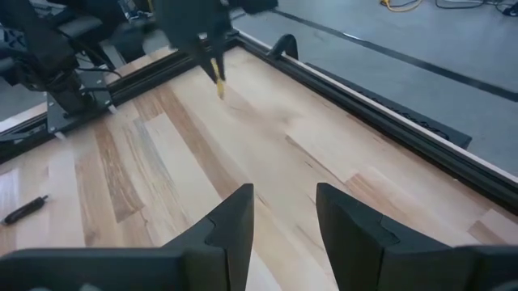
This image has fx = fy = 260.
(1) camera view, up or down, to get the fingers pointed at the pen located at [35, 205]
Solution: down
(2) Is the black frame rail located at [490, 182] leftward or rightward of the gripper?
Solution: right
(3) What side-to-side motion aligns the claw with the pen located at [35, 205]?
Solution: 34.5cm left
